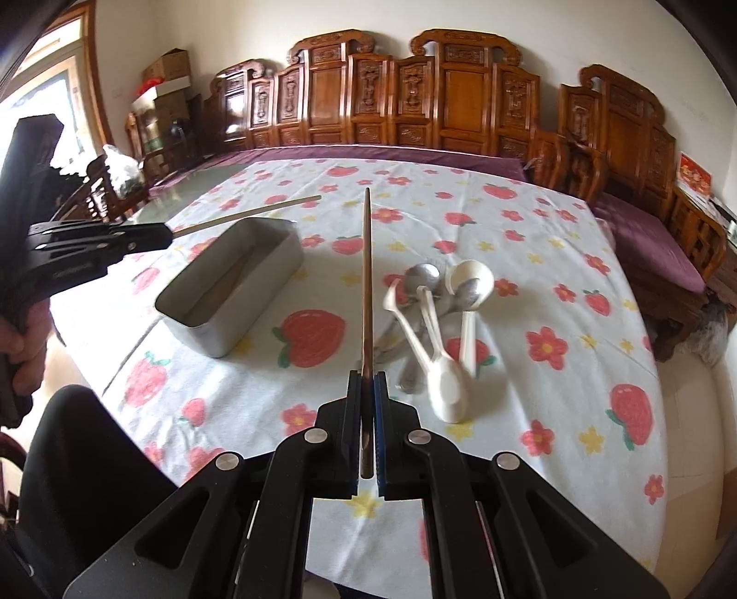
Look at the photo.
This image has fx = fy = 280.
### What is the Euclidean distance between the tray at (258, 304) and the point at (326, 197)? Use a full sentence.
The distance of the tray at (258, 304) from the point at (326, 197) is about 31.7 cm.

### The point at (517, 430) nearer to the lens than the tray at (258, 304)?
yes

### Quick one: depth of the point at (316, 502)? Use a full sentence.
The depth of the point at (316, 502) is 18.6 cm.

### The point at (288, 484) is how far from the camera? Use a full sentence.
The distance between the lens and the point at (288, 484) is 5.9 cm.

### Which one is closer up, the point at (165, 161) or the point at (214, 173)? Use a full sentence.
Depth-wise, of the point at (165, 161) and the point at (214, 173), the nearer is the point at (214, 173).

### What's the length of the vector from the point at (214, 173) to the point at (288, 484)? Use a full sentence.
The Euclidean distance from the point at (214, 173) to the point at (288, 484) measures 109.7 cm.

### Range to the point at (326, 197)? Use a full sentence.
The point at (326, 197) is at a depth of 54.3 cm.

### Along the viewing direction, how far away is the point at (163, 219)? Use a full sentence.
Measured from the camera, the point at (163, 219) is 61.2 cm away.

